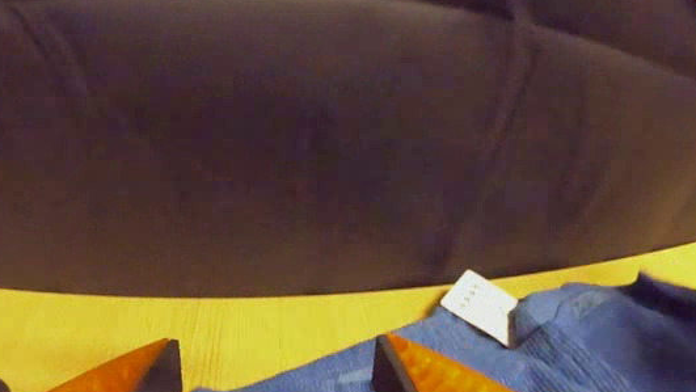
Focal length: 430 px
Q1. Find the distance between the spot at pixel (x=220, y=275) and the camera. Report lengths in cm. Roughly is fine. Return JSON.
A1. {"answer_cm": 29}

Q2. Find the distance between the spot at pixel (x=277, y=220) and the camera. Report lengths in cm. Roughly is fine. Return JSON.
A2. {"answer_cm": 27}

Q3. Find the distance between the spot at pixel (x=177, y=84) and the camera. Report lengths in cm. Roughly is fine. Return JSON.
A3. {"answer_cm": 20}

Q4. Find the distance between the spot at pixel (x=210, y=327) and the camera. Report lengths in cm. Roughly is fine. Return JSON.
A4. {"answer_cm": 31}

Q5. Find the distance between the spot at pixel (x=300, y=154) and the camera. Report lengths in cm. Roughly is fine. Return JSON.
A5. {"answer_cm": 25}

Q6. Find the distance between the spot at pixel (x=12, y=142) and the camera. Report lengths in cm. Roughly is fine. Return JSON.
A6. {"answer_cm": 19}

